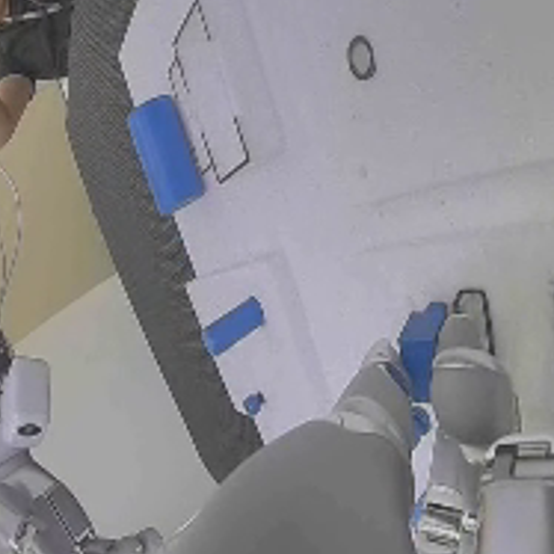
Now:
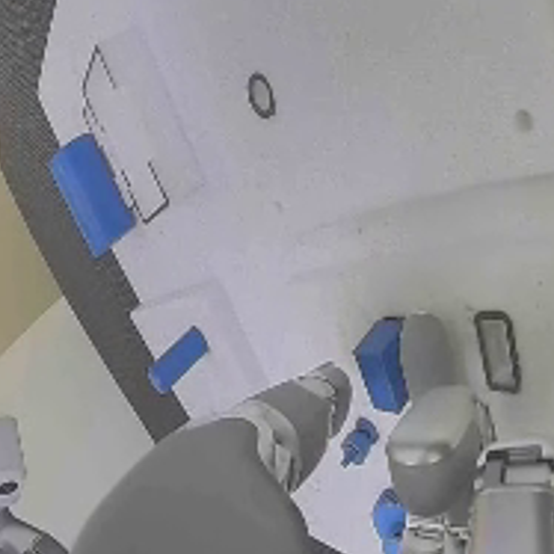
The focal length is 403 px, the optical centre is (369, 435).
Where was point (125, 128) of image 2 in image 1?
[213, 85]
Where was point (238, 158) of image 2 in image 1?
[326, 121]
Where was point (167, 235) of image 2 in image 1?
[238, 200]
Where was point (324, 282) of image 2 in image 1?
[400, 252]
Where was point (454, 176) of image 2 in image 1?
[549, 145]
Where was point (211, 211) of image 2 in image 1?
[289, 177]
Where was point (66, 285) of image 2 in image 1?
[119, 254]
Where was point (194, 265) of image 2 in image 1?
[261, 233]
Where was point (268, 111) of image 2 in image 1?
[366, 73]
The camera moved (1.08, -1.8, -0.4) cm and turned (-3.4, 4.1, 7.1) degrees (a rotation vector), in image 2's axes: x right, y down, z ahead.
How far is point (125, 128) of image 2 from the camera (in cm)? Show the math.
Same point in image 1: (213, 85)
Lens distortion: too large to triangulate
Estimated depth ≈ 13.9 cm
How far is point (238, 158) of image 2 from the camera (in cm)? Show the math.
Same point in image 1: (326, 121)
Lens distortion: too large to triangulate
Estimated depth ≈ 13.3 cm
